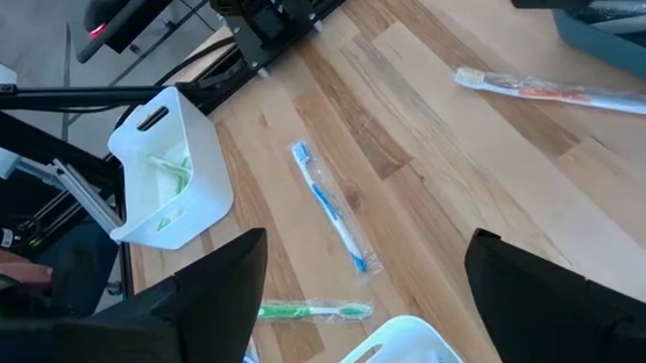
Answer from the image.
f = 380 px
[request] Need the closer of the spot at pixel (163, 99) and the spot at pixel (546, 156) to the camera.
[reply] The spot at pixel (546, 156) is closest.
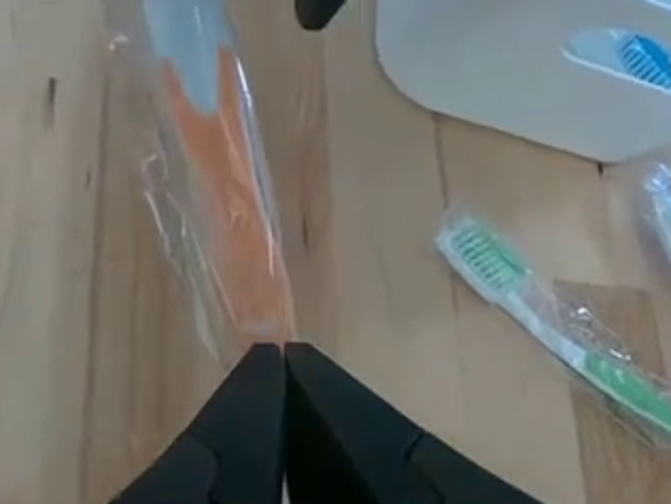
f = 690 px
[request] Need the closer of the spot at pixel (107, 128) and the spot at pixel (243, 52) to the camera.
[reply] The spot at pixel (107, 128) is closest.
